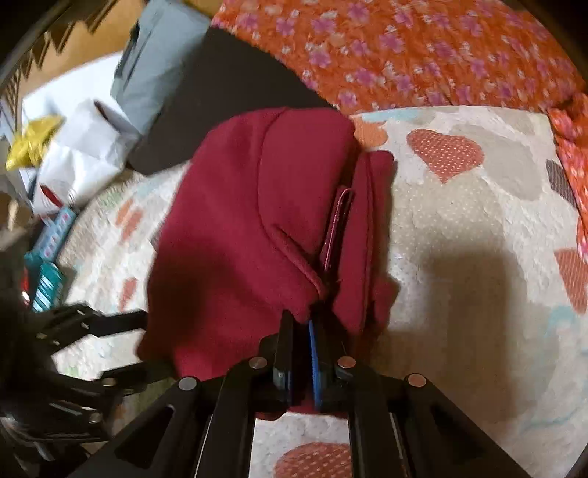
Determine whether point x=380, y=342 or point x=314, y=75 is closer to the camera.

point x=380, y=342

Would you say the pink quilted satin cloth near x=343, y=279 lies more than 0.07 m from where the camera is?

not found

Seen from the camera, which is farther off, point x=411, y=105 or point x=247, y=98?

point x=247, y=98

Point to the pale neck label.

not in view

